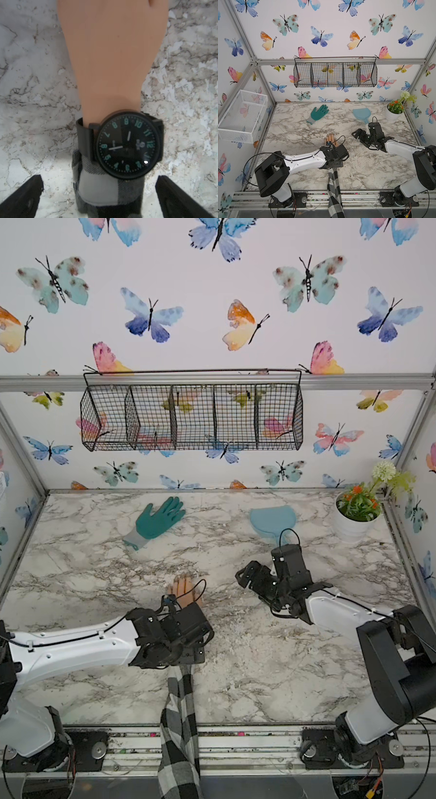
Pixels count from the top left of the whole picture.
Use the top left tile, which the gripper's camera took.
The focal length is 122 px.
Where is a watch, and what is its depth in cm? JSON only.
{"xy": [128, 144], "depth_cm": 8.3}
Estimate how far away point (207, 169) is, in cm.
14.7
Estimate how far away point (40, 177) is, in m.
0.096
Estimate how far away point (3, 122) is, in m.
0.123
